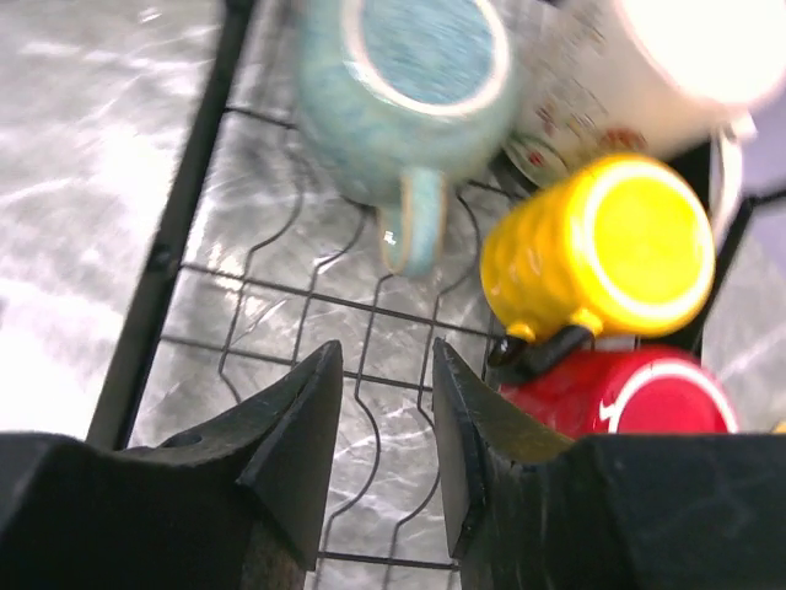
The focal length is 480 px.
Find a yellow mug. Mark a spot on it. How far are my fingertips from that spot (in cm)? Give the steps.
Where the fingertips would meet: pixel (384, 353), depth ≈ 14.9 cm
Yellow mug: pixel (607, 252), depth ≈ 20.9 cm
Ahead = object depth − fingertip depth = 20.9 − 14.9 = 6.0 cm
Right of the fingertips ≈ 9.4 cm
Down from the fingertips ≈ -3.6 cm
Total distance = √(ahead² + right² + down²) = √(6.0² + 9.4² + (-3.6)²) = 11.7 cm
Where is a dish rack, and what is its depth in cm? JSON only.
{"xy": [386, 316], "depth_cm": 29.0}
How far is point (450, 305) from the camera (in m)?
0.301
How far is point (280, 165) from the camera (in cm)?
28.7
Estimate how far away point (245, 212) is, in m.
0.277
